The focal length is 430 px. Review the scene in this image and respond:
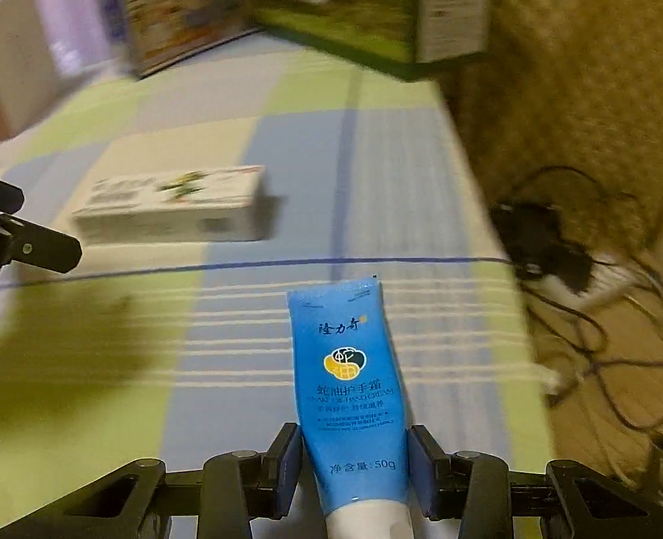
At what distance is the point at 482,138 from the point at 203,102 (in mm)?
375

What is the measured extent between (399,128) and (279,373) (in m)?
0.22

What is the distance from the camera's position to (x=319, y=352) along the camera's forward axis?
6.57 inches

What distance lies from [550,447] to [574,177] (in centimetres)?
57.5

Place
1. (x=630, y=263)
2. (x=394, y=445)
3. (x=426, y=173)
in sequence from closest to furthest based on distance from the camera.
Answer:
(x=394, y=445)
(x=426, y=173)
(x=630, y=263)

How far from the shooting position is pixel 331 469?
12.6cm

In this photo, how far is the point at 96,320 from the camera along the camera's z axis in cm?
22.4

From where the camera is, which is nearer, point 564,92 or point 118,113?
point 118,113

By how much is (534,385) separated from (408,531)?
0.10 meters

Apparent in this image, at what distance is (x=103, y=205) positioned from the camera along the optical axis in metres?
0.25

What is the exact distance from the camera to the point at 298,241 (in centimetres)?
25.0

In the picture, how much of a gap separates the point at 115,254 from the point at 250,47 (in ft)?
1.18

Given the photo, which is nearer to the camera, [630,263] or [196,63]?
[196,63]

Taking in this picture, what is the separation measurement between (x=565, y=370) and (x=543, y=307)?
0.346 feet

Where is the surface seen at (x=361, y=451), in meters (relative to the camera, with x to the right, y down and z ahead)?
(0.009, 0.057, 0.130)

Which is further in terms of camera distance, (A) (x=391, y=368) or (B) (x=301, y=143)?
(B) (x=301, y=143)

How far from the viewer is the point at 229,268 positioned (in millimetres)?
240

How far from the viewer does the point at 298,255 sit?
242 millimetres

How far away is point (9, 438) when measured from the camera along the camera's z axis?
0.17 meters

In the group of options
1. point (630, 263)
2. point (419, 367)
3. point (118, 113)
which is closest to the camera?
point (419, 367)

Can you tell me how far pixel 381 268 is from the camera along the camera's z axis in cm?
23.1

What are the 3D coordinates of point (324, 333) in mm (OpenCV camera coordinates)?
(-3, 25, 175)

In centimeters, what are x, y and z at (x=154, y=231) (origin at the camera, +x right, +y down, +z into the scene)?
(-10.6, -2.5, 25.2)
